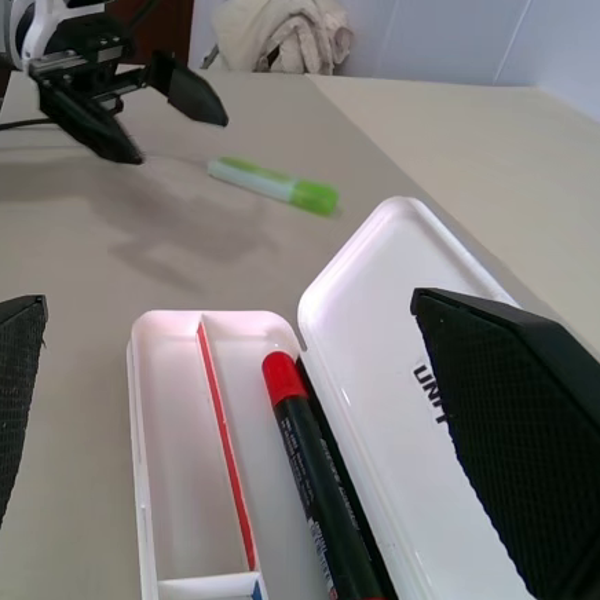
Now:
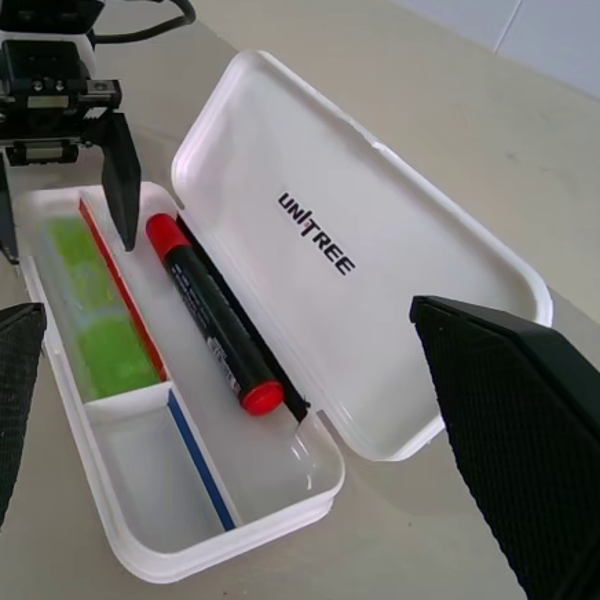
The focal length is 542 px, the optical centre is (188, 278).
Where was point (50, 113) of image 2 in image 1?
moved
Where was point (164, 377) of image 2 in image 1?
[252, 563]
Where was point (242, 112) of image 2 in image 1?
[384, 259]
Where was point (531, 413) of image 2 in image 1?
on the gripper
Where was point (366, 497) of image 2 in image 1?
out of view
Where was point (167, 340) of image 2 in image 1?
[263, 508]
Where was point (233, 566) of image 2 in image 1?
out of view
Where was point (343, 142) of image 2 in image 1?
hidden
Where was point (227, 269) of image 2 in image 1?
[344, 434]
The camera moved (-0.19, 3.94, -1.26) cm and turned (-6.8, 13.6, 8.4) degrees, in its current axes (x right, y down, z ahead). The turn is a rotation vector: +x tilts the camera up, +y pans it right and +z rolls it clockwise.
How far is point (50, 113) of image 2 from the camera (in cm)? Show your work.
Match in image 1: it moved, so can't triangulate
Estimated depth ≈ 26.6 cm
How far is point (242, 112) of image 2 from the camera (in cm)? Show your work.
Match in image 1: (384, 259)
Lens distortion: small
Without the rotation = (384, 259) rotated by (6.8, -13.6, -8.4) degrees = (240, 178)
Parallax in y = 178 - 112 = 66 px
Pixels from centre = 178 - 278 = -100 px
Depth = (focal length · move down - pixels from centre · move ahead) / parallax = (542 · 3.94 - (-100) · (-1.26)) / 66 = (2135.48 - 126) / 66 = 2009.48 / 66 = 30.4 cm
